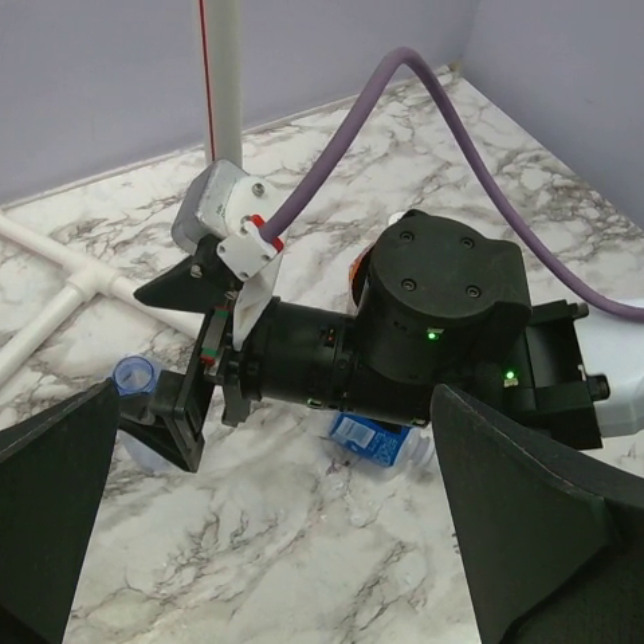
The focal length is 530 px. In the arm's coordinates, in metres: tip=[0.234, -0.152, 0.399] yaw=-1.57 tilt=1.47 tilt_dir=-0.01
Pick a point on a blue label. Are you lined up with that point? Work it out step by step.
Blue label: at (357, 435)
Where the gripper would land if lowered vertically: (250, 592)
Gap right in the image: about 0.096 m
Gap up in the image: about 0.132 m
Image right, in the arm's axes = (cos(yaw), sin(yaw)) = (cos(-1.57), sin(-1.57)) = (0.001, -1.000)
Image up, in the arm's axes = (-sin(yaw), cos(yaw)) = (1.000, 0.001)
Move = gap right * image right + gap up * image up = 0.096 * (0.001, -1.000) + 0.132 * (1.000, 0.001) = (0.132, -0.096) m
Goal = tip + move = (0.234, -0.152) + (0.132, -0.096) = (0.366, -0.248) m
Length of the move = sqrt(0.132^2 + (-0.096)^2) = 0.163 m
Lined up (within 0.02 m)? 0.163 >= 0.02, so no
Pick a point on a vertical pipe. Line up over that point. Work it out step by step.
Vertical pipe: at (223, 36)
Where the gripper would land if lowered vertically: (250, 592)
Gap right in the image: about -0.032 m
Gap up in the image: about 0.214 m
Image right, in the arm's axes = (cos(yaw), sin(yaw)) = (cos(-1.57), sin(-1.57)) = (0.001, -1.000)
Image up, in the arm's axes = (-sin(yaw), cos(yaw)) = (1.000, 0.001)
Move = gap right * image right + gap up * image up = -0.032 * (0.001, -1.000) + 0.214 * (1.000, 0.001) = (0.214, 0.032) m
Goal = tip + move = (0.234, -0.152) + (0.214, 0.032) = (0.448, -0.120) m
Length of the move = sqrt(0.214^2 + 0.032^2) = 0.216 m
Lined up already (within 0.02 m)? 0.216 >= 0.02, so no
